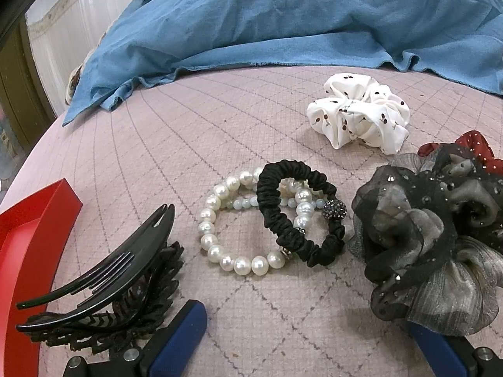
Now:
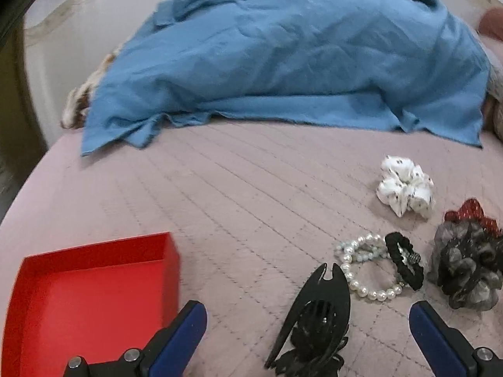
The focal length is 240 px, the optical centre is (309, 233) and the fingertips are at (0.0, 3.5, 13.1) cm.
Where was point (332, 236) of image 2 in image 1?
[220, 175]
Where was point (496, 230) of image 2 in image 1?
out of view
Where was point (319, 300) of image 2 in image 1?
[129, 252]
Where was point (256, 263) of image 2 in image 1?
[126, 208]
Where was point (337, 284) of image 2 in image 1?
[155, 232]
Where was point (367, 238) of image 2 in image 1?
[256, 174]
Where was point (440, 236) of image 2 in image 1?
[379, 170]
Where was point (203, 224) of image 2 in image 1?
[111, 172]
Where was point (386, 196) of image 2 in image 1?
[315, 118]
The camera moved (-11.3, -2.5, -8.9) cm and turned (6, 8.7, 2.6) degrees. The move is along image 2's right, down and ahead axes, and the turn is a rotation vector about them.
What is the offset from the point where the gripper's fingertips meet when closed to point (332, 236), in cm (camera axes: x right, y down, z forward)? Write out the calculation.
Same point in image 1: (220, 175)
Lens distortion: small
Without the rotation = (220, 175) rotated by (-6, -8.7, -2.6) degrees = (176, 203)
Disparity in x = 176 - 332 = -156 px
Pixels from centre = 176 - 309 = -133 px
Depth = (focal length · move right - pixels from centre · move ahead) / disparity = (240 · (-11.3) - (-133) · (-8.9)) / (-156) = (-2712 - 1183.7) / (-156) = -3895.7 / (-156) = 25.0 cm
Right of the camera = (x - centre x) · depth / focal length = (332 - 309) · 25.0 / 240 = 2.4 cm
Down from the camera = (y - centre y) · depth / focal length = (236 - 233) · 25.0 / 240 = 0.3 cm
Offset = (right, down, depth) - fingertips = (2.4, 0.3, 25.0) - (0.0, 3.5, 13.1) = (2.4, -3.2, 11.9) cm
Between the fingers? no
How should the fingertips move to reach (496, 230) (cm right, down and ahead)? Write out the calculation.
Same point in image 1: out of view, so can't triangulate
Estimated depth ≈ 22.8 cm
Right of the camera ≈ 22.9 cm
Down from the camera ≈ -0.3 cm
Offset = (right, down, depth) - fingertips = (22.9, -0.3, 22.8) - (0.0, 3.5, 13.1) = (22.9, -3.8, 9.7) cm
Between the fingers? no
